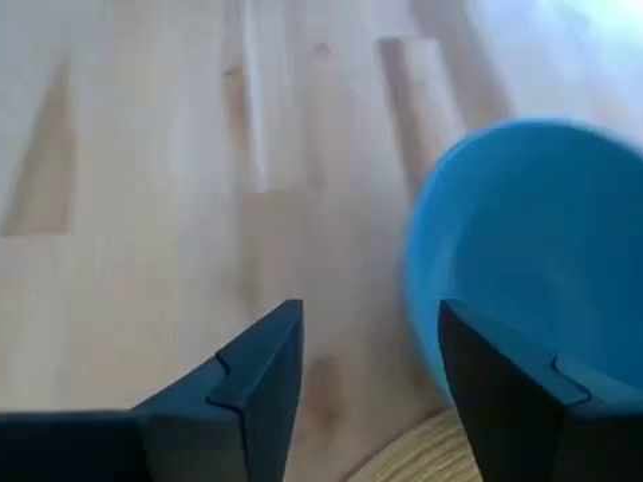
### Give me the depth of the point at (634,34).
0.326 meters

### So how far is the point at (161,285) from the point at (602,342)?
0.215 meters

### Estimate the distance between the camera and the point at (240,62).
0.269 meters

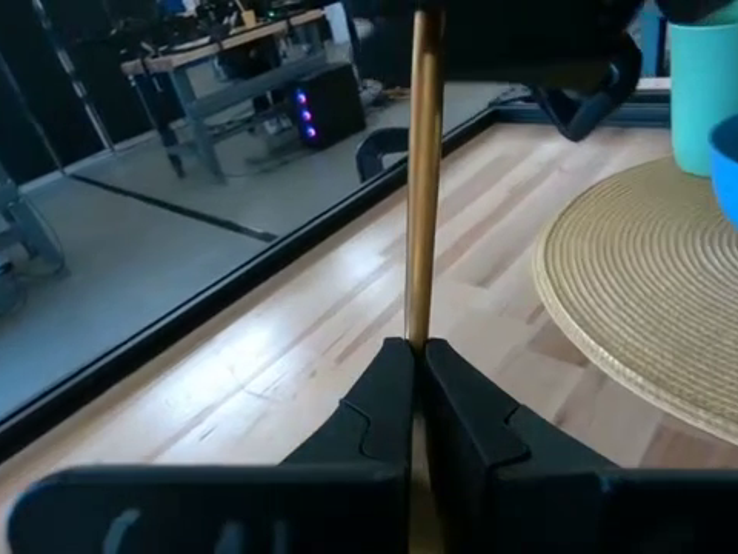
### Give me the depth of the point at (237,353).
0.397 meters

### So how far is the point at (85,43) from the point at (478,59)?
4.302 meters

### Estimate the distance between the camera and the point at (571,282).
0.372 meters

